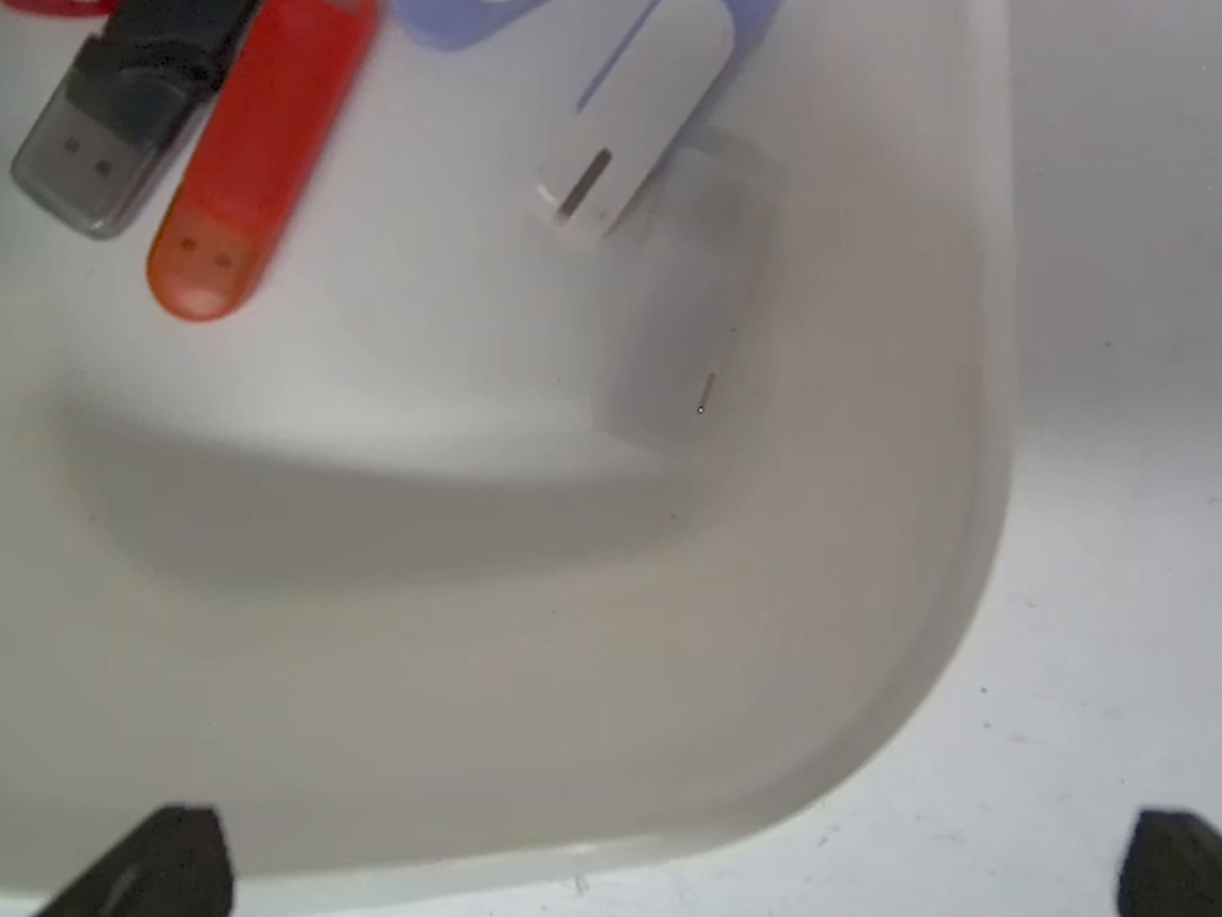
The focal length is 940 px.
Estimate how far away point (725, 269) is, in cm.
18.0
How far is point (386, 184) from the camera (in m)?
0.170
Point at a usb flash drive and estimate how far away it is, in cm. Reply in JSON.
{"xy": [146, 75], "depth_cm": 16.2}
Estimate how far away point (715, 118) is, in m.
0.178
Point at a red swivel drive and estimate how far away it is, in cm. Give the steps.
Location: (314, 28)
Edges: (213, 113), (317, 160)
Size in the image = sqrt((317 - 213)^2 + (160 - 113)^2) = 114 px
Real size: about 1.9 cm
Depth = focal length * real size / size in the image = 940 * 1.9 / 114 = 15.7 cm
